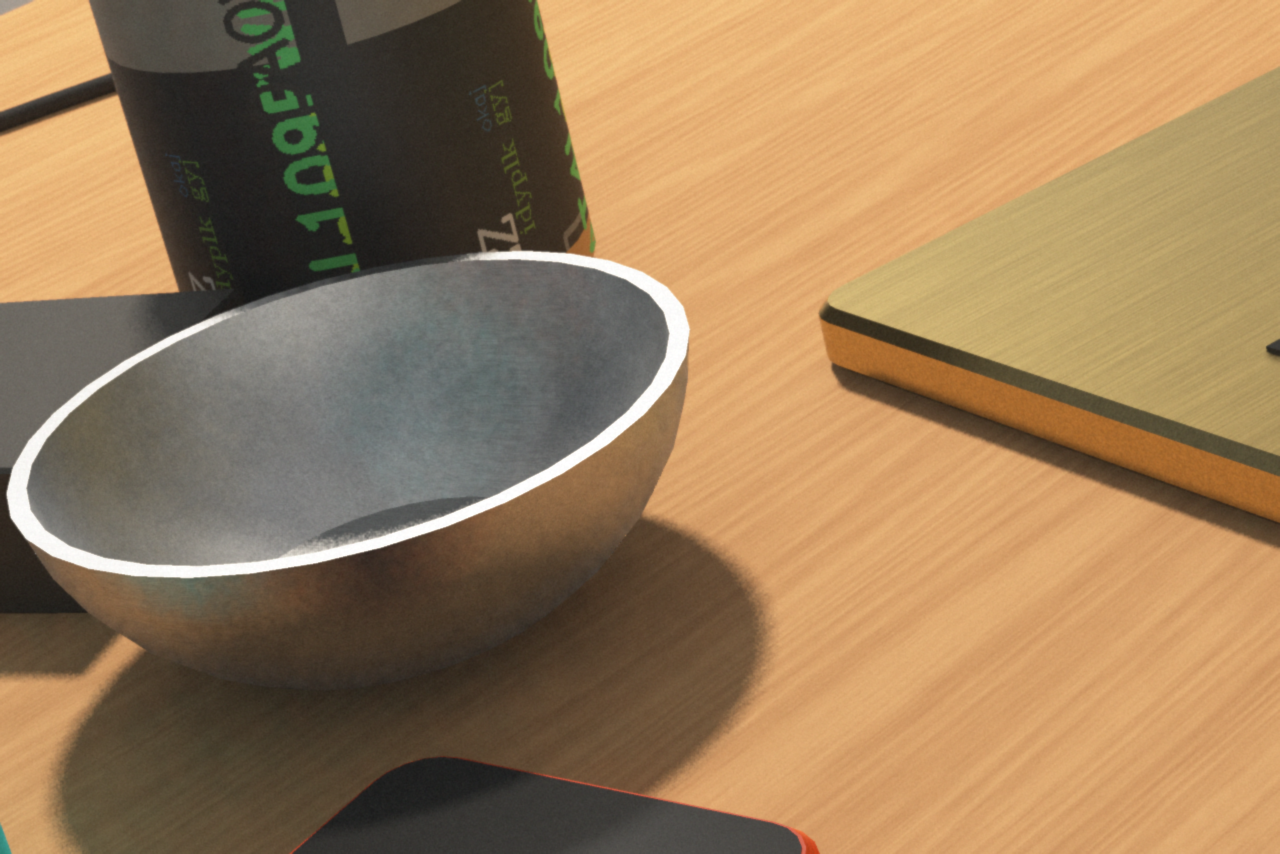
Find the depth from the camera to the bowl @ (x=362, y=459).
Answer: 19.5 inches
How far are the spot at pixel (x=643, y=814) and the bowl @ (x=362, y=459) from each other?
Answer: 5.1 inches
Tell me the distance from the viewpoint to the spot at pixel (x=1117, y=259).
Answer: 19.6 inches
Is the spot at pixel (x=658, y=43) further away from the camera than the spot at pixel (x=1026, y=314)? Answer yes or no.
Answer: Yes
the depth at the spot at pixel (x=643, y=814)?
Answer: 15.0 inches
